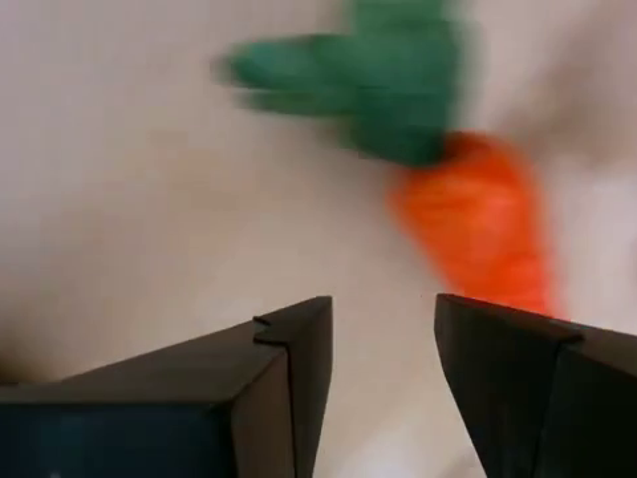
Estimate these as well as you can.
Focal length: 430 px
By what amount is point [589, 260] deeper than point [129, 45]?
A. 35 mm
B. 17 mm
-> A.
the depth at the orange carrot seen at [481, 222]?
A. 490 mm
B. 72 mm
C. 258 mm
D. 136 mm
-> D.
Determine whether point [604, 179] is positioned farther from the camera than point [89, 90].
A. No
B. Yes
-> B.
